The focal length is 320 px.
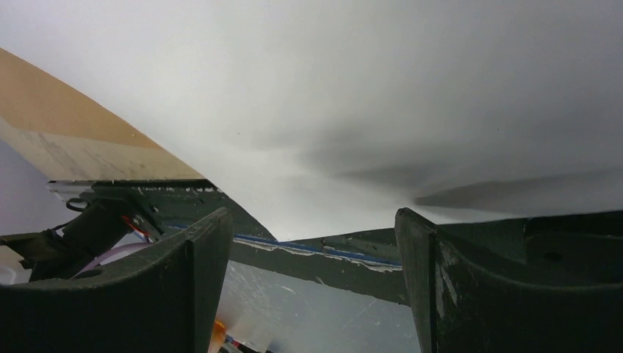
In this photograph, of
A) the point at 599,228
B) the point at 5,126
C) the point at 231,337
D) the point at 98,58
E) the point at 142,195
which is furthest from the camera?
the point at 231,337

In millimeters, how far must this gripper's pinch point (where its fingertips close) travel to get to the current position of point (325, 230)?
72

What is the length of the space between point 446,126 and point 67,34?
224mm

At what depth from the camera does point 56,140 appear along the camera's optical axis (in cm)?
39.1

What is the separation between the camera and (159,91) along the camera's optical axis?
189 millimetres

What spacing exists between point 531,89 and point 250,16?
0.336ft

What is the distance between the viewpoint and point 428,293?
0.11 metres

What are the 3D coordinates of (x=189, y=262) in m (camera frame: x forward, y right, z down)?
(0.099, -0.040, 0.025)

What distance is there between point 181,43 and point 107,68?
0.08 m

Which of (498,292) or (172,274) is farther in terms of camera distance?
(172,274)

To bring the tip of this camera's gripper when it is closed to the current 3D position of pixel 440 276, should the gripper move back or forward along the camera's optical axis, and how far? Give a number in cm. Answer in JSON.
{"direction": "back", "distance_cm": 5.2}

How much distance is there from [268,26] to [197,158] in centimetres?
12.3

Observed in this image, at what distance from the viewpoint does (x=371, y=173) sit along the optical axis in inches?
6.12

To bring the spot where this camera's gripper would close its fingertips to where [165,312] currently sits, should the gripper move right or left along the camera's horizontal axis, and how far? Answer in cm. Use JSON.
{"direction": "left", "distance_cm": 3.9}

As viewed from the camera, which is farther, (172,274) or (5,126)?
(5,126)

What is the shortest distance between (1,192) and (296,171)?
0.70 meters

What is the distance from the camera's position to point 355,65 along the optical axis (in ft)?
0.39

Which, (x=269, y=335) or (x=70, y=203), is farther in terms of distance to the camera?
(x=269, y=335)

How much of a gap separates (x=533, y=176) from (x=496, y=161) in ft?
0.05

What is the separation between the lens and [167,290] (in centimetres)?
8.4

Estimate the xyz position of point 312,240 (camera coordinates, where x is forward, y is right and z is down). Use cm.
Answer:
(23.9, -0.4, 4.3)

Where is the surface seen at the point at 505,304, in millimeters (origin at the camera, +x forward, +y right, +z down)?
(64, 38, 25)

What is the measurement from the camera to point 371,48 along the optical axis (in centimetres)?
11.1

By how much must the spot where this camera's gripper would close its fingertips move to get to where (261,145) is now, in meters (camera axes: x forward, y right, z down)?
(0.030, -0.030, -0.036)

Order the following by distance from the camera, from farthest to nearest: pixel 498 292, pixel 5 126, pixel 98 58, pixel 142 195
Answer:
pixel 5 126, pixel 142 195, pixel 98 58, pixel 498 292

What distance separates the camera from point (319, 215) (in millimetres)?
207

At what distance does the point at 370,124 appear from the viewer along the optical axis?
0.14 meters
